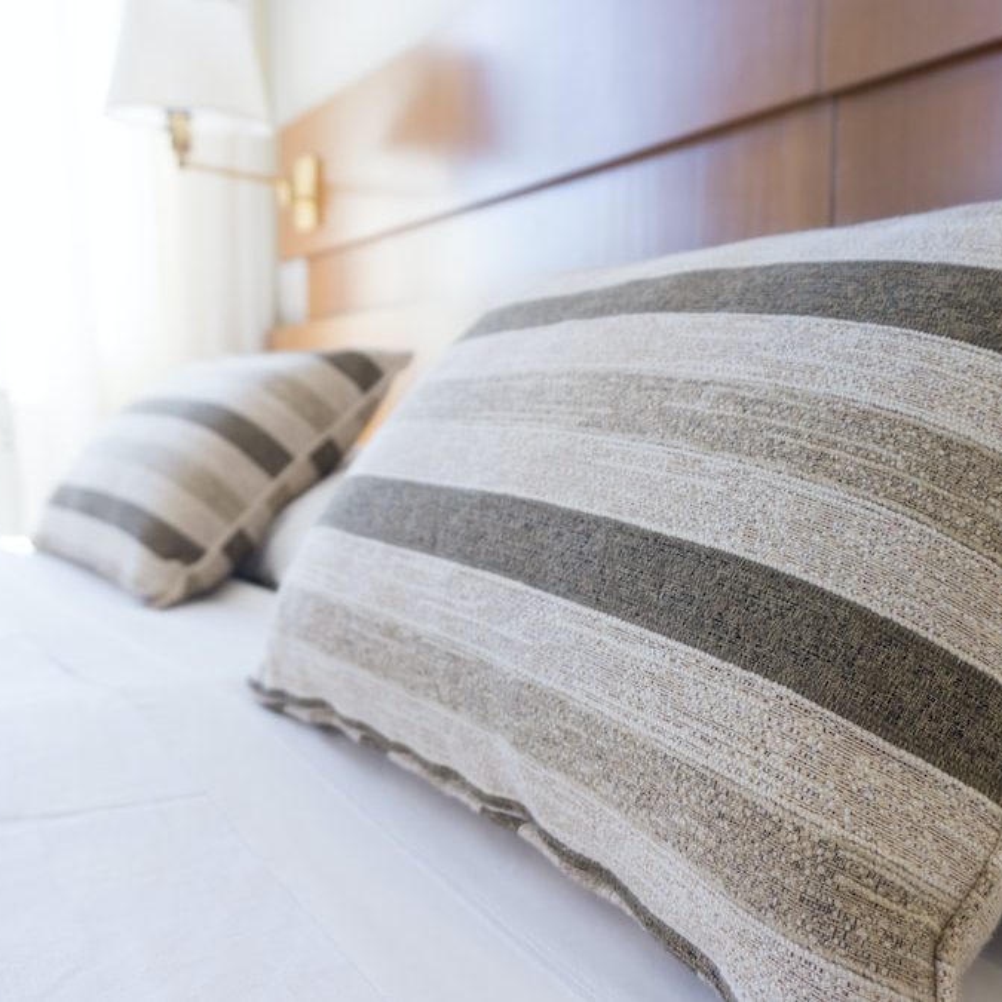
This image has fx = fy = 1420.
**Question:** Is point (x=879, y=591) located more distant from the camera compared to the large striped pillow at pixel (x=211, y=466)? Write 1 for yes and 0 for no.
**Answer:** 0

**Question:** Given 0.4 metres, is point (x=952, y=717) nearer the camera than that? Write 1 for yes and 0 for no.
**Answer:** 0

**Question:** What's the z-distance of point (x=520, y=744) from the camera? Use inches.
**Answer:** That's 36.1 inches.

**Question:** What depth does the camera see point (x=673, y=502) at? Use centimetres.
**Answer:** It's about 89.5 centimetres away.

